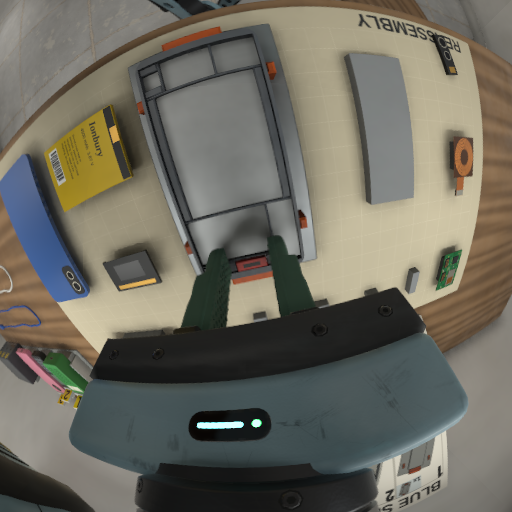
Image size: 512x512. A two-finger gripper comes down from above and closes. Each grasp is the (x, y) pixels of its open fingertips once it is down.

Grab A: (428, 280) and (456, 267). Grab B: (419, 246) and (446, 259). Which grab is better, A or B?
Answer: A

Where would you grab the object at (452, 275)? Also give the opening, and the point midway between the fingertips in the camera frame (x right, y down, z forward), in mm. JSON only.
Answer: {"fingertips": [[423, 281], [463, 256]], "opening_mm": 75, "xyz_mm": [233, 15, 201]}

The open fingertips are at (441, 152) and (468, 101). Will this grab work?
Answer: No

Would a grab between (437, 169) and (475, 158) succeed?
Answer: Yes

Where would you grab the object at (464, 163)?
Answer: [[433, 177], [476, 138]]

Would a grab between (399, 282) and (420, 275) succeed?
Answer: Yes

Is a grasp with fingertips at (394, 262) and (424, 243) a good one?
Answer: No

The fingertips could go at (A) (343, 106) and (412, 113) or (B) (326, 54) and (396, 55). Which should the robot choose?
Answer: A

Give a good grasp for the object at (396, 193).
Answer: [[346, 130], [415, 128]]

